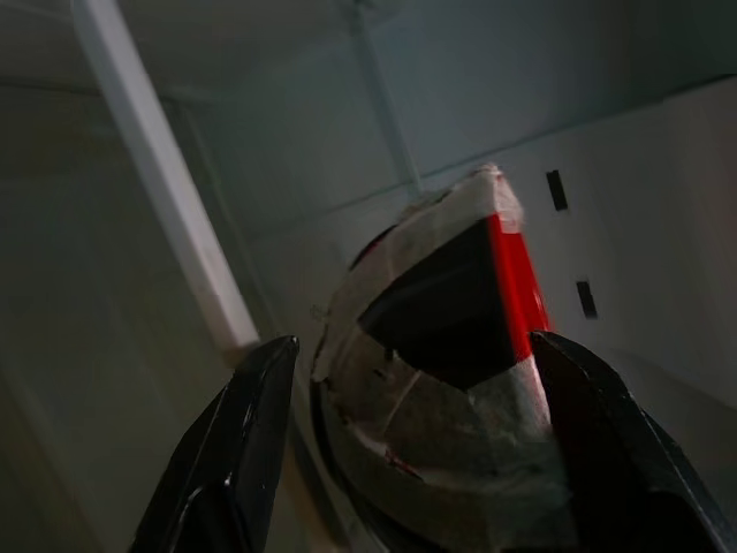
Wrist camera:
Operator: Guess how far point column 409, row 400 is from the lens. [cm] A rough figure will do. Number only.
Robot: 11
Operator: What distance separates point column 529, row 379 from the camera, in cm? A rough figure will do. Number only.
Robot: 9
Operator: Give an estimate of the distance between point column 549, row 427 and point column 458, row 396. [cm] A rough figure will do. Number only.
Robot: 2
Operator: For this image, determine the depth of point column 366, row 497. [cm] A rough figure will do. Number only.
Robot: 11
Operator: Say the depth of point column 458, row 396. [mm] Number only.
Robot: 100
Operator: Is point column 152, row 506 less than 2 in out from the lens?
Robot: No
